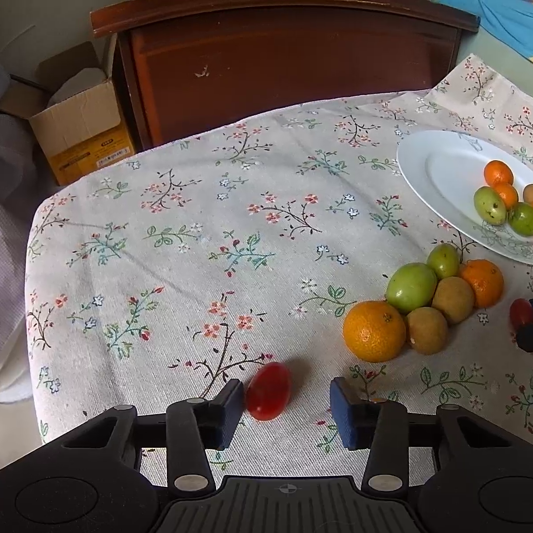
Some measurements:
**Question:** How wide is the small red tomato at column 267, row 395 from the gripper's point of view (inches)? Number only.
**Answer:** 0.8

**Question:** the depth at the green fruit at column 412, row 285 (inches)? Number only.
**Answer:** 7.3

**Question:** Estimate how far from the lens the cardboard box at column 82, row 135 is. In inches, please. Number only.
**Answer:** 13.2

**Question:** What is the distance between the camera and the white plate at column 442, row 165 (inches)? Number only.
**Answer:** 11.4

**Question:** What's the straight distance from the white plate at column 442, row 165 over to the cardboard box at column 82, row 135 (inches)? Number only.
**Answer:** 17.4

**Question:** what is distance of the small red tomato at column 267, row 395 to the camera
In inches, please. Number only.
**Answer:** 6.1

